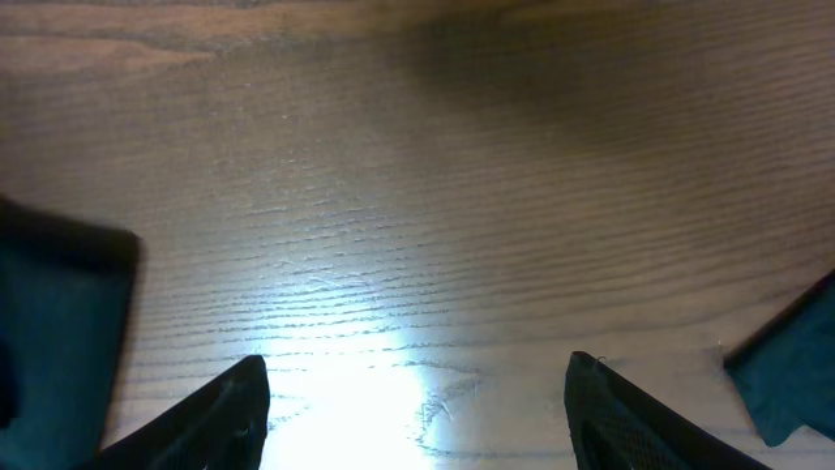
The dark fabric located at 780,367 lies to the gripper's right.
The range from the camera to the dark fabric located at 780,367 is 8.9 in.
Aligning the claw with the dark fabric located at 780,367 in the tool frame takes 7.8 in to the right and 3.5 in down.
